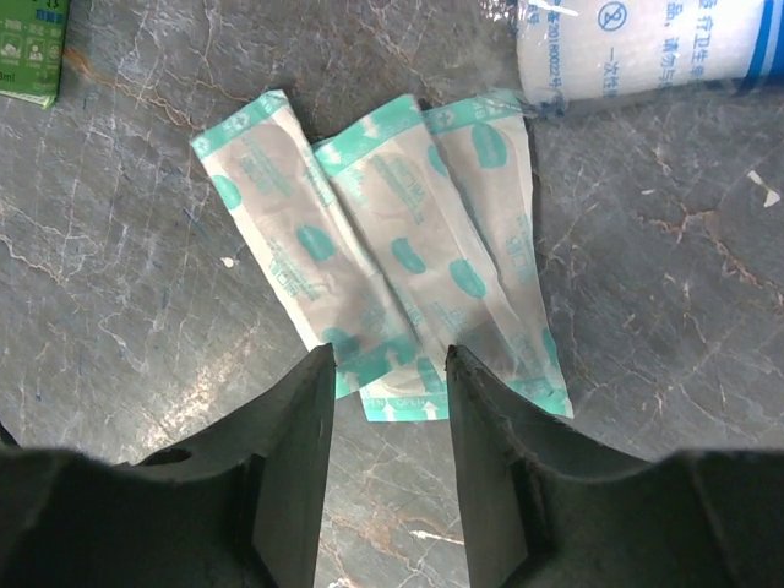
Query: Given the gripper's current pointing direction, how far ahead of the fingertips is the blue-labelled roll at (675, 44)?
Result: 0.5 in.
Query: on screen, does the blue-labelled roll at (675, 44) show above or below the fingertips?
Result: The blue-labelled roll at (675, 44) appears above the fingertips in the picture.
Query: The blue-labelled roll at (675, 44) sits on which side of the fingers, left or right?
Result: Right, as far as I can tell.
